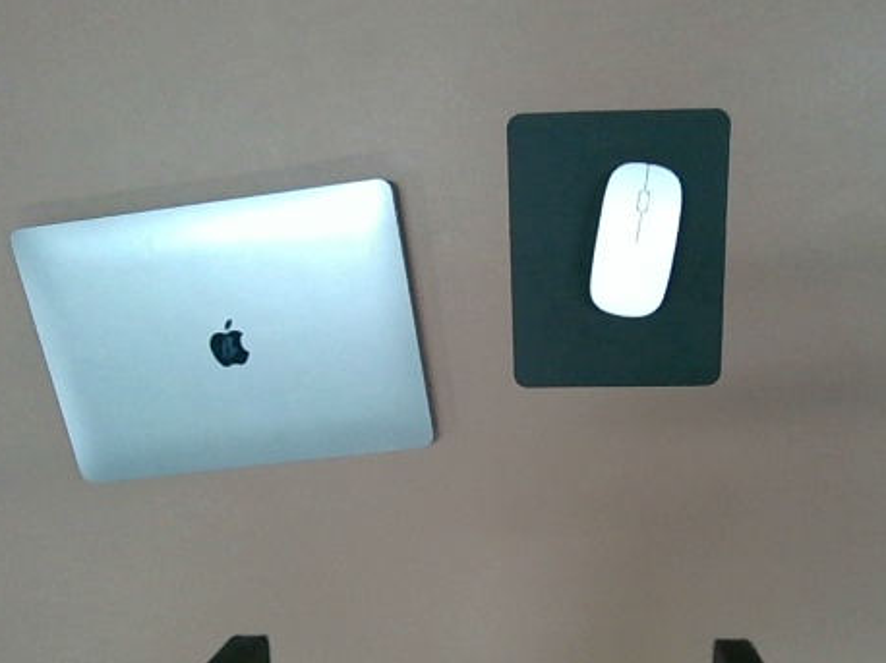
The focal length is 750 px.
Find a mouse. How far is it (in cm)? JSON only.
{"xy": [641, 207], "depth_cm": 54.3}
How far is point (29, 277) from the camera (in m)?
0.589
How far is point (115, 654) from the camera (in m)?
0.683
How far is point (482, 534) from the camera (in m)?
0.642
